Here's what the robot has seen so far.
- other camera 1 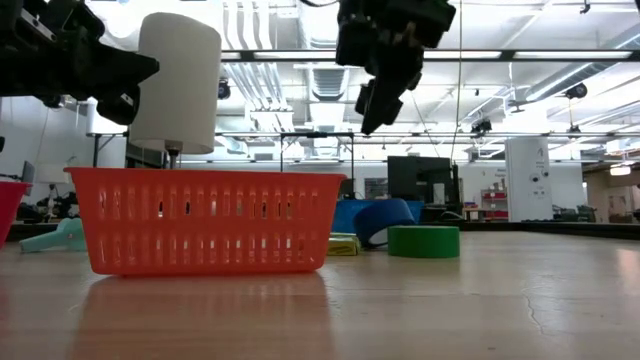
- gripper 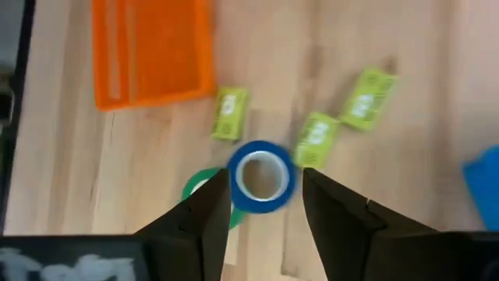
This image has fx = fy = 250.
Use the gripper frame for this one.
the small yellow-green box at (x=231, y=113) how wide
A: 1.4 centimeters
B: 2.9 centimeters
B
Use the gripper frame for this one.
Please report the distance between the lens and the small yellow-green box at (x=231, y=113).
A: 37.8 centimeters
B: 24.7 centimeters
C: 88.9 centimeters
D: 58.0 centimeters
B
